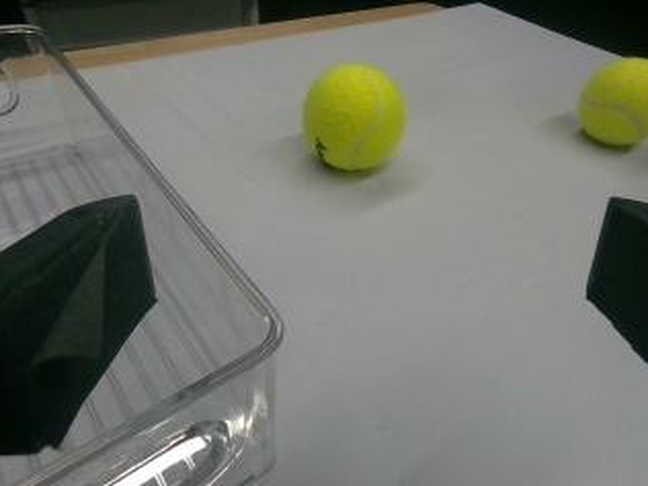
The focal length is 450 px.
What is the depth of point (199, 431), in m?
0.112
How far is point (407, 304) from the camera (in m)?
0.220
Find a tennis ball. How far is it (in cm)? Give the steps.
Location: (355, 103)
Endpoints: (354, 64), (354, 169)
Span in the image = 169 - 64 = 105 px
Actual span ~ 6.3 cm
Depth = focal length * actual span / span in the image = 450 * 6.3 / 105 = 27.0 cm
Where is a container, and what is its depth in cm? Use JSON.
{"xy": [25, 152], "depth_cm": 27.6}
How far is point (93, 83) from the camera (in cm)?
35.9
